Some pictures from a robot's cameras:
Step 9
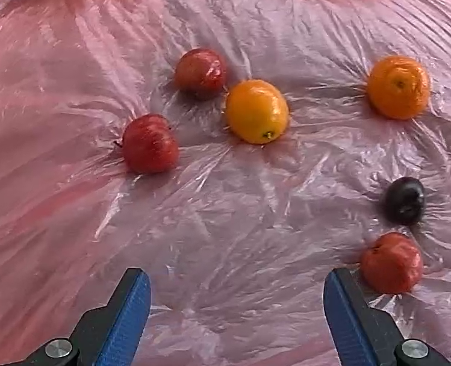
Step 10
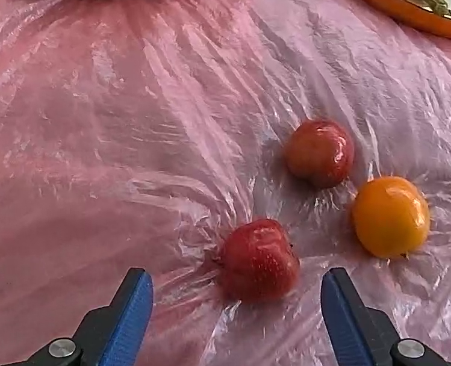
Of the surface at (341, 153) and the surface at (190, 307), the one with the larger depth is the surface at (341, 153).
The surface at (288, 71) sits 0.197 m from the camera.
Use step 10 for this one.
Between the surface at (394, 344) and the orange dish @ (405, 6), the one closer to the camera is the surface at (394, 344).
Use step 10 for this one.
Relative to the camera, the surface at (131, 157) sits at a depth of 0.162 m.
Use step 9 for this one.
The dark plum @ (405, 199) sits 0.194 m from the camera.
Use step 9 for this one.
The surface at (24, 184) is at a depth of 0.187 m.
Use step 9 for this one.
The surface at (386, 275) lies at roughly 0.175 m from the camera.
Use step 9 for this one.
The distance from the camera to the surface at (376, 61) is 0.250 m.
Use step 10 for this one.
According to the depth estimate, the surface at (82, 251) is 0.141 m from the camera.
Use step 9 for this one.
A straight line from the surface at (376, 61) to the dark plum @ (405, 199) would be 0.116 m long.
